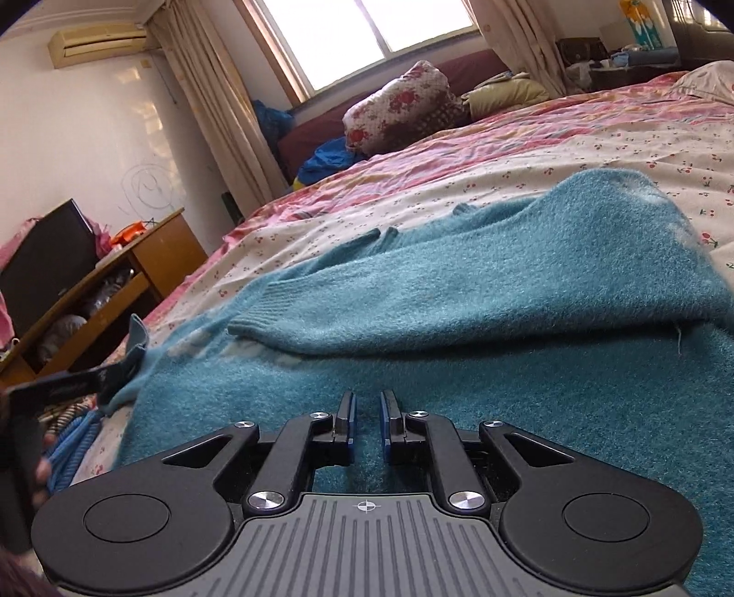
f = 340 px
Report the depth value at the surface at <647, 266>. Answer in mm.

122 millimeters

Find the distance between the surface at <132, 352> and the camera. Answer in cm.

38.2 centimeters

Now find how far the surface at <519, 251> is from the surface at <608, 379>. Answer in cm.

10.3 centimeters

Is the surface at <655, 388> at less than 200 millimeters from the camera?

Yes

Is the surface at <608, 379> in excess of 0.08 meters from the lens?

Yes

